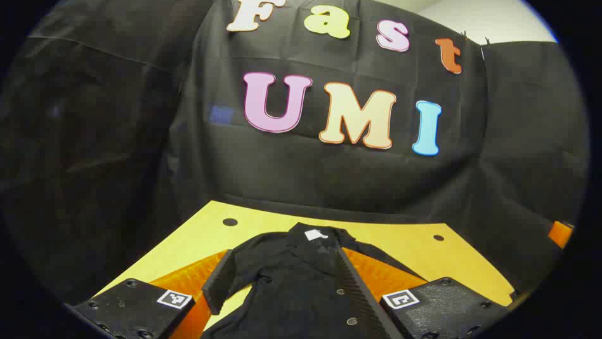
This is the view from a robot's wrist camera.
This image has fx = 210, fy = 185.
Q1. How far is the surface at x=137, y=72 from me, looking through this camera?
A1. 44.0cm

Q2. If I'm looking through this camera, how far away is the black jacket near x=295, y=299?
A2. 34.7cm

Q3. At what distance from the camera does the surface at x=458, y=136 appear?
A3. 79.4cm

